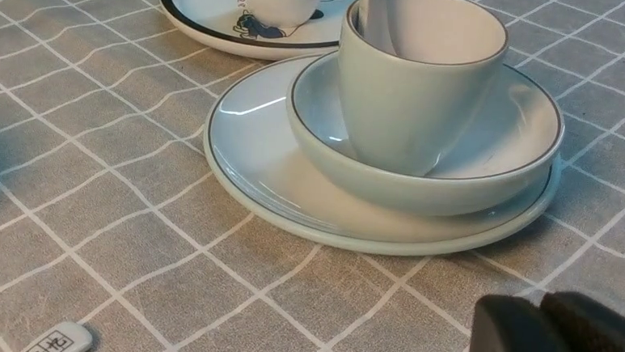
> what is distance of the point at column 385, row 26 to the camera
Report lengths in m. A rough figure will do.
about 0.35 meters
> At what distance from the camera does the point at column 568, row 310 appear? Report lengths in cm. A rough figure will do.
about 11 centimeters
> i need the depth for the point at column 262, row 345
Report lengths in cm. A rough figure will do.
about 30 centimeters
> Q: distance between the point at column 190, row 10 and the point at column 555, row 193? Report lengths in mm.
about 282 millimeters
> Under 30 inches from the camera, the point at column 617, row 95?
yep
